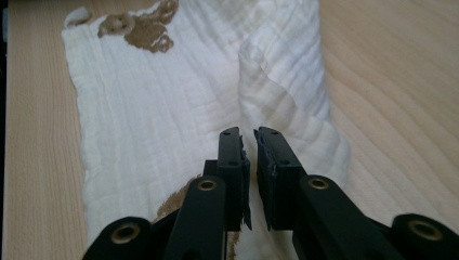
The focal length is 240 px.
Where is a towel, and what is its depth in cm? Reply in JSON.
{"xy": [189, 67], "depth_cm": 18.2}
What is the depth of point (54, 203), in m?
0.139
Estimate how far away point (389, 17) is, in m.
0.190
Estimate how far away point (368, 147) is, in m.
0.139
